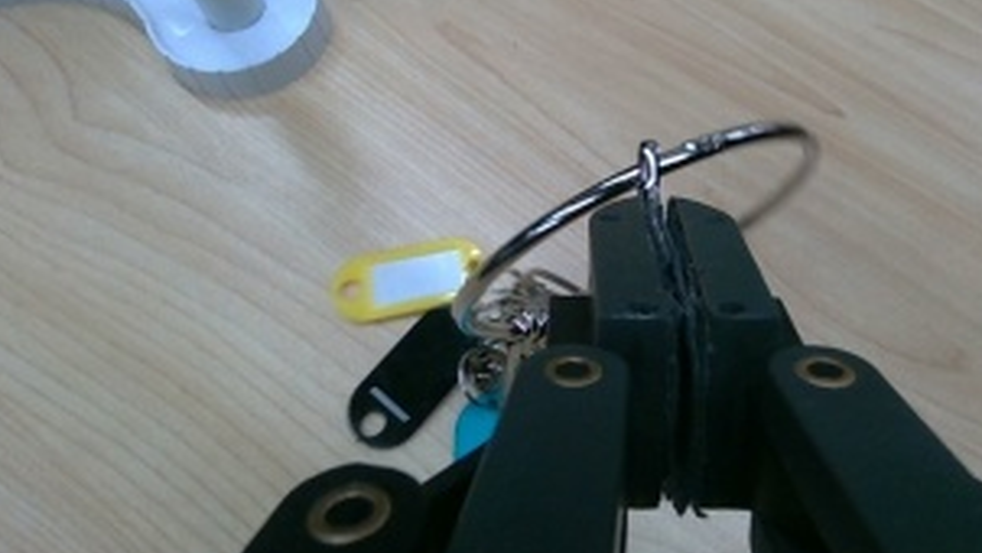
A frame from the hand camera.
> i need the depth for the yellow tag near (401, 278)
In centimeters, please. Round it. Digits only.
22
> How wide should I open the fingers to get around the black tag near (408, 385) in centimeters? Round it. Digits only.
2
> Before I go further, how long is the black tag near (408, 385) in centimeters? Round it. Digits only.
4
